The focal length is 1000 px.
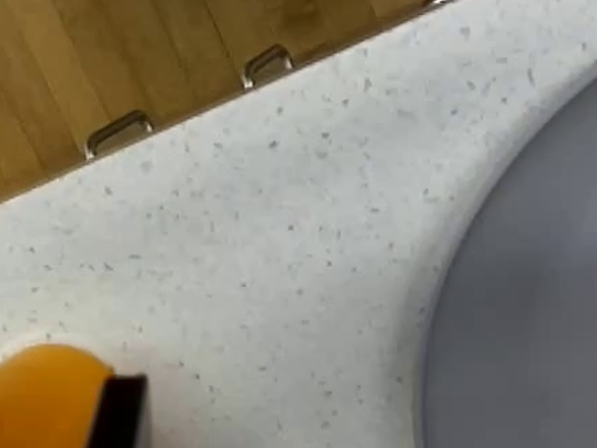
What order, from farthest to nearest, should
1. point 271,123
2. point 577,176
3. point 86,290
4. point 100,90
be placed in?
point 100,90
point 86,290
point 271,123
point 577,176

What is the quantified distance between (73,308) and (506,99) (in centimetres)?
16.0

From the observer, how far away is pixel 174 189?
0.323 metres

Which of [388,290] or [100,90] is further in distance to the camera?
[100,90]

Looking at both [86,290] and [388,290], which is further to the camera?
[86,290]

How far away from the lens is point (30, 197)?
1.095 feet

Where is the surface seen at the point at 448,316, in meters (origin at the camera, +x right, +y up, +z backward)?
(0.045, -0.028, -0.303)

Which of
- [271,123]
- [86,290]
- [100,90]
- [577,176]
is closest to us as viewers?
[577,176]

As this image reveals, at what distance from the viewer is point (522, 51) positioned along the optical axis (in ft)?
0.953

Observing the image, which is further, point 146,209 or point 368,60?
point 146,209

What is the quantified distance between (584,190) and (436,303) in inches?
2.06

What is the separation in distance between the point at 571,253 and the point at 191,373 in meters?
0.132

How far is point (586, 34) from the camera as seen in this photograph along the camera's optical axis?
28.6 centimetres

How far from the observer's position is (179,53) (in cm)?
121.4

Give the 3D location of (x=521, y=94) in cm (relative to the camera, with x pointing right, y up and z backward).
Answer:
(6.3, 3.7, -29.4)

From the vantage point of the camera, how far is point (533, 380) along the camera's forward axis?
311 millimetres

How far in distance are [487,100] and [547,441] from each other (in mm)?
109

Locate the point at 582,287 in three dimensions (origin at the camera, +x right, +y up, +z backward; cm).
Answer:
(8.3, -1.9, -30.0)

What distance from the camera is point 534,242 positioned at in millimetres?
295

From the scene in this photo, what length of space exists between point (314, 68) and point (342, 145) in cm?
2.4

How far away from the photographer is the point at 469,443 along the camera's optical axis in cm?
31.7

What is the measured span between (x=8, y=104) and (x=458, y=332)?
107.4 cm

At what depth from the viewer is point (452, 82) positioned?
0.296 m
